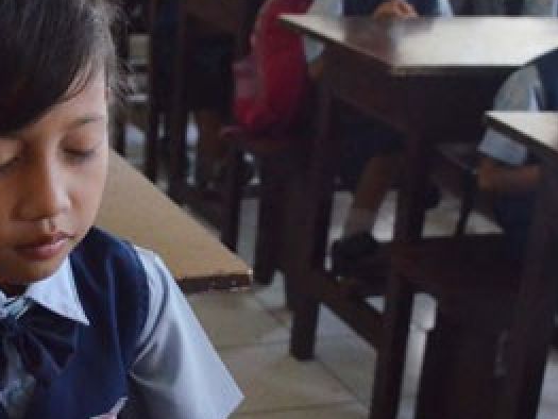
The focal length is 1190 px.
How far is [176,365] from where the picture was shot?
98cm

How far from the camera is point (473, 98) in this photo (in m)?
2.43

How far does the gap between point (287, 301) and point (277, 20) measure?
73 cm

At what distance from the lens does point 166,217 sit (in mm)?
1333

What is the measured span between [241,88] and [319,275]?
0.56 meters

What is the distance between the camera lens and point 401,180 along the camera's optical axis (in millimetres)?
2620

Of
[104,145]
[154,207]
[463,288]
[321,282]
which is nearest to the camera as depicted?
[104,145]

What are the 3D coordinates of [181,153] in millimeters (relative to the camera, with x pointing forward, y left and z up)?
(3783, 310, 177)

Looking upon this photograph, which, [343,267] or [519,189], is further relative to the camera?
[343,267]

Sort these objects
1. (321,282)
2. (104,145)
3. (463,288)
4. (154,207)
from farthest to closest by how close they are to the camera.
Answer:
(321,282) > (463,288) > (154,207) > (104,145)

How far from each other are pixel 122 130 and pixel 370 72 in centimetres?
216

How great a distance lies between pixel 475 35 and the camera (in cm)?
269

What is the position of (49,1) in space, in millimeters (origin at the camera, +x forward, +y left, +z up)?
(825, 160, 145)

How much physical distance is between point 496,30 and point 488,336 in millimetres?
858

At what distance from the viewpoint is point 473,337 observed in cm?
228

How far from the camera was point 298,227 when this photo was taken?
2.96m

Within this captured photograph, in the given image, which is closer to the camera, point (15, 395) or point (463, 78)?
point (15, 395)

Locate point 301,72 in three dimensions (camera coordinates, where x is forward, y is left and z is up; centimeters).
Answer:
(295, -5, 33)

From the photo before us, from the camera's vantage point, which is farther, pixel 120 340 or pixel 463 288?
pixel 463 288

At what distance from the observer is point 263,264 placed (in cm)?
323

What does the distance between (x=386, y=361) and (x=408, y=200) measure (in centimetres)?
33

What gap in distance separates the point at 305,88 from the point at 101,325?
6.92 feet

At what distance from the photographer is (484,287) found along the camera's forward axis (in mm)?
2228
